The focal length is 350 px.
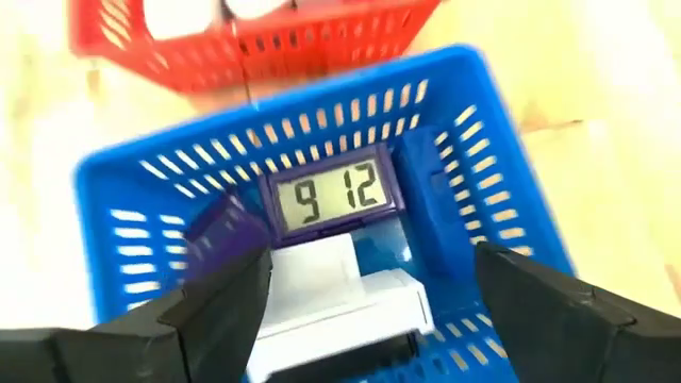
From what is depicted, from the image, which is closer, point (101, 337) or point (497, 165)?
point (101, 337)

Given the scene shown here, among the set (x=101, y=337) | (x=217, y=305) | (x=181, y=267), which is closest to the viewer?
(x=101, y=337)

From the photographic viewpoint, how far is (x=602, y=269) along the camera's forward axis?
0.16m

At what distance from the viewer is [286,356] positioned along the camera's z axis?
0.11 meters

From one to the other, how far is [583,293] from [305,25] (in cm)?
12.3

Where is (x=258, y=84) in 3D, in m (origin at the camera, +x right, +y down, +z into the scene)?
(-0.045, -0.058, 0.180)

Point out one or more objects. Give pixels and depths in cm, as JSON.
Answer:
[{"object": "blue basket", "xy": [117, 202], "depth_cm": 12.4}]

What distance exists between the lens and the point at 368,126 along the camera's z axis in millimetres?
151

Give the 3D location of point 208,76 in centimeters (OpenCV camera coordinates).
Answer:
(-6.4, -5.6, 16.2)

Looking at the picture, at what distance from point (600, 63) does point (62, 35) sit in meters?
0.30

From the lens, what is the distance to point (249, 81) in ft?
0.58

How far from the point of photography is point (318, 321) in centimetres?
11.2

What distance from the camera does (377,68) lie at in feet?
0.41

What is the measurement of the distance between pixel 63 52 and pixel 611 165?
30.0 centimetres

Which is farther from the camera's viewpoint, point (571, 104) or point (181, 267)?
point (571, 104)

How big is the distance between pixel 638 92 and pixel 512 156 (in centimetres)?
12.1

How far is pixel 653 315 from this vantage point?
0.06 metres

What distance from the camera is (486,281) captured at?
98 mm
